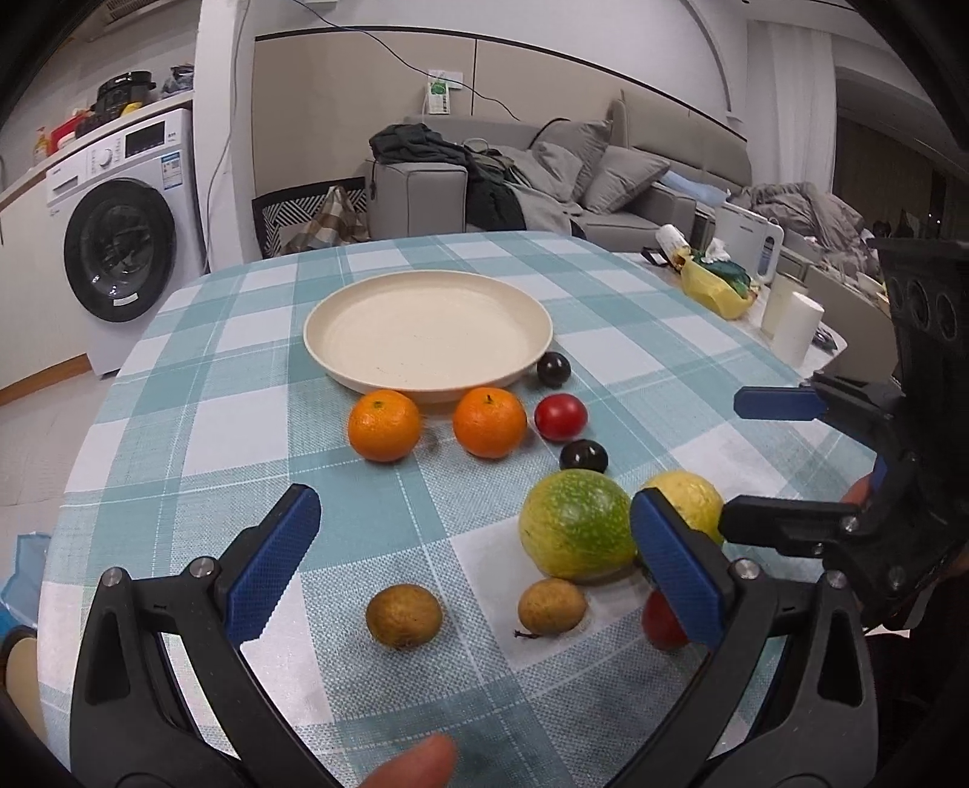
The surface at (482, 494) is 0.0 centimetres above the table.
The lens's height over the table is 16.1 centimetres.
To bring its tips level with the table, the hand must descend 5.5 centimetres.
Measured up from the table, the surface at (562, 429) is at 1.6 centimetres.
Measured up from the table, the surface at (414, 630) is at 2.3 centimetres.
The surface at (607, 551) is 3.7 centimetres above the table.
